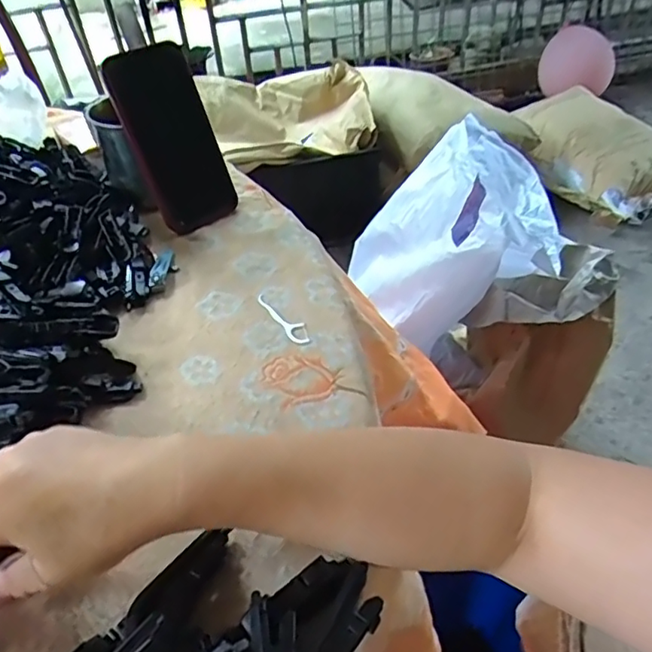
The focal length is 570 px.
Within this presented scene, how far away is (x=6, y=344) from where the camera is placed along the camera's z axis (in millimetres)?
405

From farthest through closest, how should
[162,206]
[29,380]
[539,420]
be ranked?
1. [539,420]
2. [162,206]
3. [29,380]

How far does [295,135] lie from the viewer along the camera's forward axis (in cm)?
195.2

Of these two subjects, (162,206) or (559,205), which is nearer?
(162,206)

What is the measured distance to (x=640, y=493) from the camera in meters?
0.292

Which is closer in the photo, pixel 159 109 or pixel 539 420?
pixel 159 109

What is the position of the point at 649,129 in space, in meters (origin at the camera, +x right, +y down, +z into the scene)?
(1.236, -0.750, 2.178)

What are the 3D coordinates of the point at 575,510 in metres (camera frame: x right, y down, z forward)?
(0.130, 0.096, 0.297)

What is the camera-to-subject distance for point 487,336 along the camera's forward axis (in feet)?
3.807

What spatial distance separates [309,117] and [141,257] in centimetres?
155.2

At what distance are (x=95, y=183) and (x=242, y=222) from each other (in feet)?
0.480

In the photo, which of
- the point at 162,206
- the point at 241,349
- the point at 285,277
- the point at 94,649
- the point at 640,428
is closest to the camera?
the point at 94,649

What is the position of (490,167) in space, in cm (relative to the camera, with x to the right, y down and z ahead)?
(30.2, -29.1, 104.6)

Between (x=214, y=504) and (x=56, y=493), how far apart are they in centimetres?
6.9

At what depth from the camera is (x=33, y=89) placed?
68.7 cm

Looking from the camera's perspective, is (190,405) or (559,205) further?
(559,205)

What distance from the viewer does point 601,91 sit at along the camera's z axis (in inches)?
94.99

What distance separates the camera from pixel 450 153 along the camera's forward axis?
87.2 centimetres

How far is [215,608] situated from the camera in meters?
0.298

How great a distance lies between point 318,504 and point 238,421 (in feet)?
0.371

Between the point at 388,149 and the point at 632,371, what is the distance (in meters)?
0.980

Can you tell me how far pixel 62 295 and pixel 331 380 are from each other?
0.228 m

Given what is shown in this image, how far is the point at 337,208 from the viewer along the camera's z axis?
143.1cm
